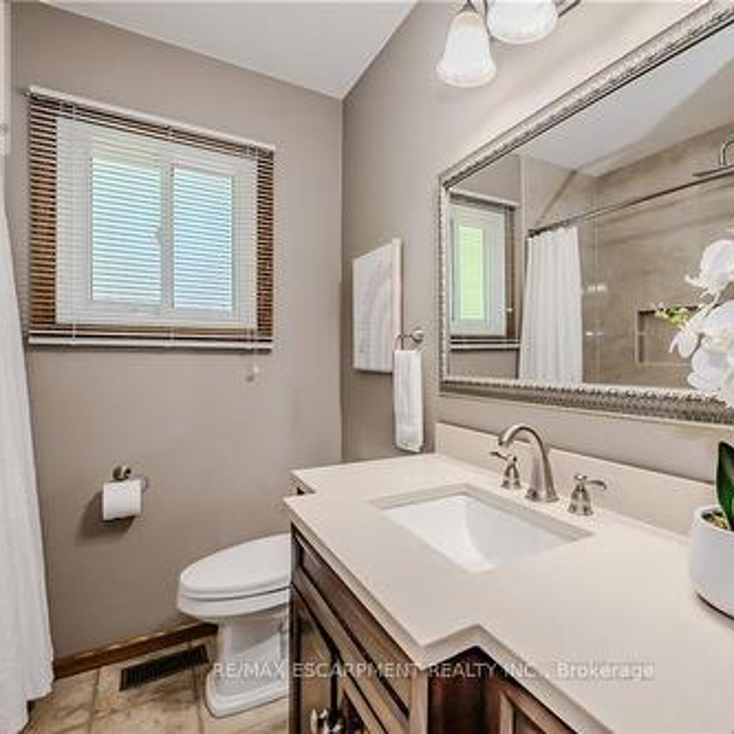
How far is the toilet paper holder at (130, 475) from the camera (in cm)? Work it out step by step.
Edges: (111, 473), (149, 482)
True span ≈ 16.1 cm
Span in the image = √((149 − 111)² + (482 − 473)²) = 39 px
Focal length ≈ 460 px
Depth = focal length × true span ÷ span in the image = 460 × 16.1 ÷ 39 = 189.9 cm
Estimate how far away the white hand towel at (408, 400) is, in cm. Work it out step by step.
Edges: (407, 349), (409, 452)
True span ≈ 37.3 cm
Span in the image = √((409 − 407)² + (452 − 349)²) = 103 px
Depth = focal length × true span ÷ span in the image = 460 × 37.3 ÷ 103 = 166.6 cm
